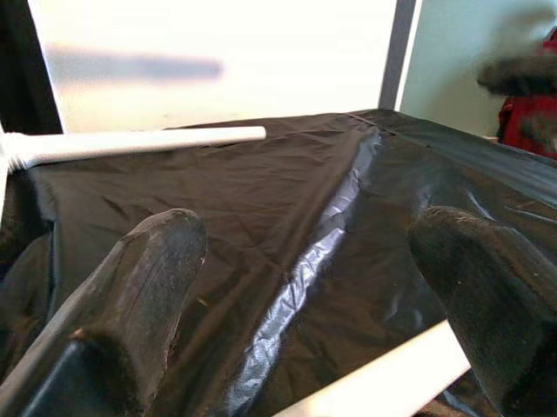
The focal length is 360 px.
**Question:** Kindly provide the distance between point (173, 283) and point (475, 234). (Unit: centimeters) No need to be exact.
**Answer:** 7

**Question:** Find the depth of point (285, 75). (Unit: centimeters) No need to be exact.
**Answer:** 81

**Question:** How do point (183, 280) and point (362, 391) compare, which is closer to the camera?
**Answer:** point (183, 280)

**Question:** What distance separates point (475, 234) from the camera? (Unit: centimeters) No need to be exact.
**Answer:** 8

**Question:** Camera-to-point (157, 377) range? (Unit: centimeters) No need to be exact.
**Answer:** 7

